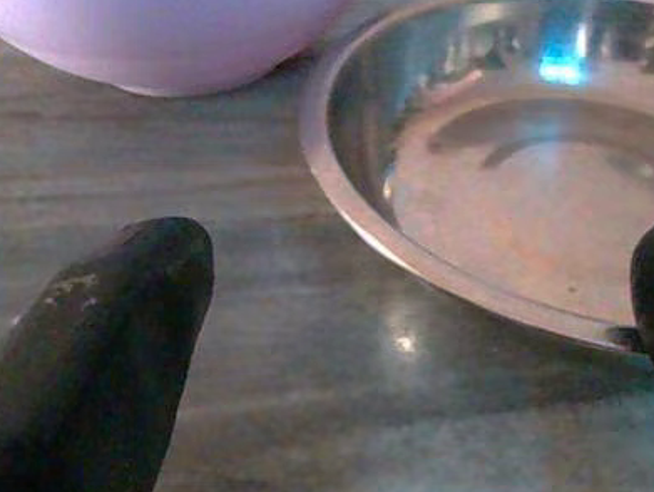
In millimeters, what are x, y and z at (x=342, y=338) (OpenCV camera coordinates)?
(4, 19, 139)

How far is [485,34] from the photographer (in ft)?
0.62

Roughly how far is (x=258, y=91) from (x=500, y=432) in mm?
131

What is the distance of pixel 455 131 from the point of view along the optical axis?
181mm

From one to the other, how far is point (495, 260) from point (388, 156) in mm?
40

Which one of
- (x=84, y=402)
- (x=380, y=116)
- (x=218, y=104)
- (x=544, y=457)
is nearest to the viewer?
(x=84, y=402)

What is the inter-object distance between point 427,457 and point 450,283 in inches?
1.30

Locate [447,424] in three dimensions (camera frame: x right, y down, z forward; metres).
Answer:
(0.023, 0.033, 0.124)

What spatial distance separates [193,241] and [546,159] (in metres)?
0.11

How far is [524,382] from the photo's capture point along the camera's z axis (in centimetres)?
12.9

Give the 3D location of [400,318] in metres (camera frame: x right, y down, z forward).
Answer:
(0.016, 0.015, 0.142)

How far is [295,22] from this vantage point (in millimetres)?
179

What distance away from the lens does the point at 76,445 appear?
0.06 metres

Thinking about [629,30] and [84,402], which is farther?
[629,30]

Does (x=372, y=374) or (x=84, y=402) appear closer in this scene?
(x=84, y=402)

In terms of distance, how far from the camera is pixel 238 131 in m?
0.19

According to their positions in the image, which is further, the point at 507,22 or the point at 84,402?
the point at 507,22

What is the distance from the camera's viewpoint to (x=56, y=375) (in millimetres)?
64

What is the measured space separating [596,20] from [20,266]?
0.554 ft

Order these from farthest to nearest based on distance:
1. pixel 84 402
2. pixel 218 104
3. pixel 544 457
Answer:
pixel 218 104, pixel 544 457, pixel 84 402

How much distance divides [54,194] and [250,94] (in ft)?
0.21

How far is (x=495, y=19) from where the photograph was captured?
0.622ft

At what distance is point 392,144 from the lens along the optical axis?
0.565ft
